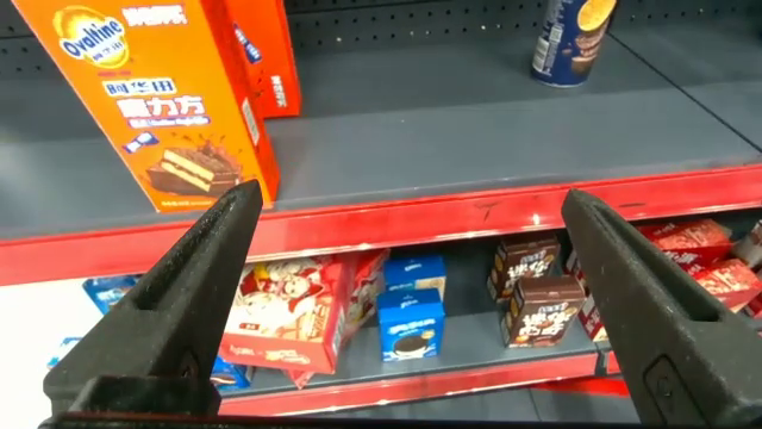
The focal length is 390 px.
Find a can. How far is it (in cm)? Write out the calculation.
Position in the image: (569, 41)
Edges: (543, 30), (599, 48)
Apparent size = √((599 − 543)² + (48 − 30)²) = 59 px
Actual size ≈ 6.1 cm
Depth = focal length × actual size ÷ apparent size = 390 × 6.1 ÷ 59 = 40.3 cm
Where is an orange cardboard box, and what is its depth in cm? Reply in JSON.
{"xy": [147, 58], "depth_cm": 23.1}
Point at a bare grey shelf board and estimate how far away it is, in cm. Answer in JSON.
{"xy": [432, 120], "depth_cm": 38.3}
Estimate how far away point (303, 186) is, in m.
0.32
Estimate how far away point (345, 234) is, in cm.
31.5
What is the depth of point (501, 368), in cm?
61.6
